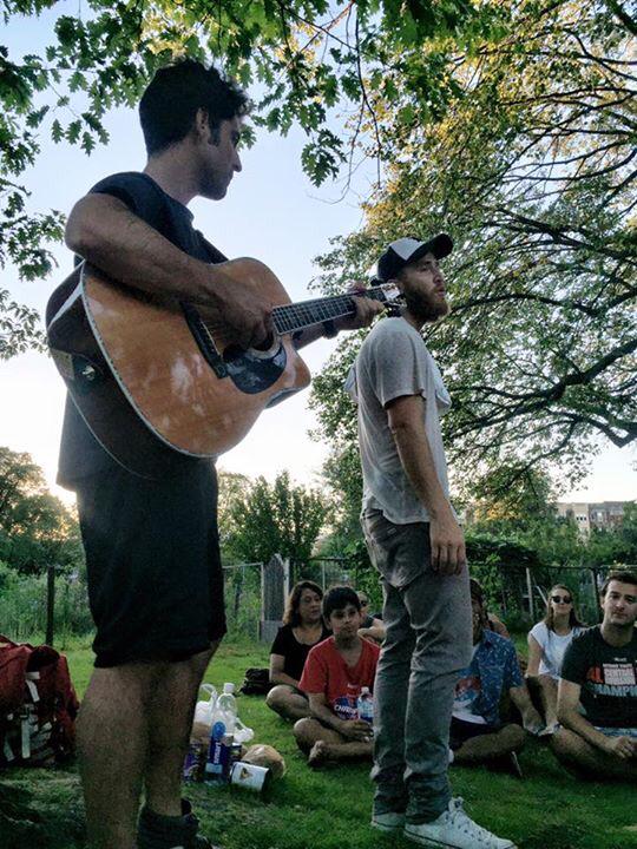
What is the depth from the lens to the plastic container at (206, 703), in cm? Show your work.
Opposite edges: (210, 684), (201, 723)
Physical size across the view ~ 27.7 cm
Apparent size = sqrt((210 - 201)**2 + (723 - 684)**2) = 40 px
Focal length ~ 630 px
Depth = focal length * physical size / apparent size = 630 * 27.7 / 40 = 436.3 cm
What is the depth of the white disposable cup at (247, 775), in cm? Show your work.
Opposite edges: (230, 772), (267, 781)
Physical size across the view ~ 21.4 cm
Apparent size = sqrt((267 - 230)**2 + (781 - 772)**2) = 38 px
Depth = focal length * physical size / apparent size = 630 * 21.4 / 38 = 354.8 cm
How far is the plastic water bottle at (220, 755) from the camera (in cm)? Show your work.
Opposite edges: (222, 722), (212, 781)
Physical size across the view ~ 35.4 cm
Apparent size = sqrt((222 - 212)**2 + (781 - 722)**2) = 60 px
Depth = focal length * physical size / apparent size = 630 * 35.4 / 60 = 371.7 cm
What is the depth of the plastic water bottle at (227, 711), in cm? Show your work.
Opposite edges: (226, 682), (228, 734)
Physical size across the view ~ 35.6 cm
Apparent size = sqrt((228 - 226)**2 + (734 - 682)**2) = 52 px
Depth = focal length * physical size / apparent size = 630 * 35.6 / 52 = 431.3 cm
